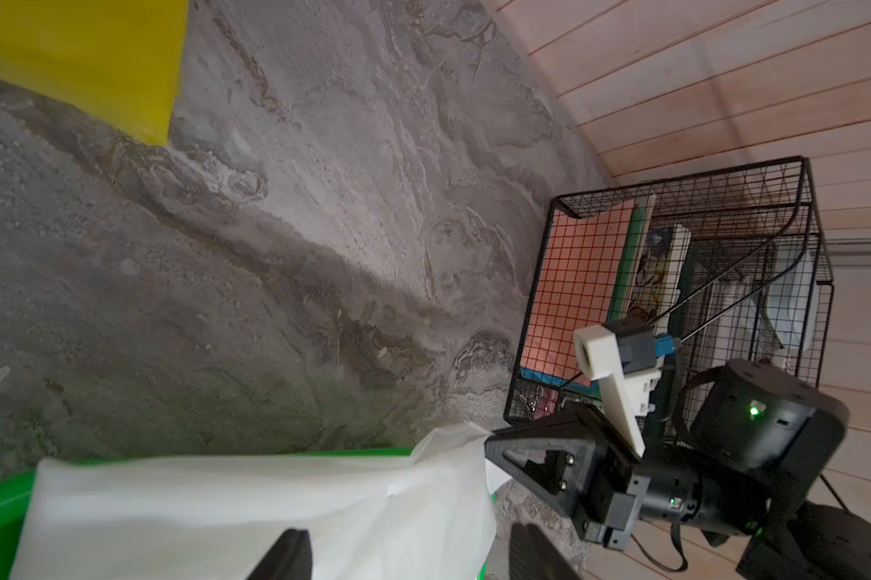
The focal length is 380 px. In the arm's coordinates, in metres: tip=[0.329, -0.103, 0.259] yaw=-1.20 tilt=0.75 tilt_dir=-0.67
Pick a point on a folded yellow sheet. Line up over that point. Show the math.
Folded yellow sheet: pixel (53, 35)
Going straight down, the gripper lands at: (209, 362)
Error right in the picture ≈ -0.069 m
Error up in the picture ≈ 0.180 m
Picture right, in the arm's axes = (cos(yaw), sin(yaw)) = (cos(-1.20), sin(-1.20)) = (0.362, -0.932)
Picture up, in the arm's axes = (-sin(yaw), cos(yaw)) = (0.932, 0.362)
Move = error right * picture right + error up * picture up = -0.069 * (0.362, -0.932) + 0.180 * (0.932, 0.362) = (0.143, 0.129) m
New position = tip + move = (0.329, -0.103) + (0.143, 0.129) = (0.472, 0.026) m
Distance to move = sqrt(0.143^2 + 0.129^2) = 0.193 m
Lined up before the move (within 0.02 m)? 0.193 >= 0.02, so no
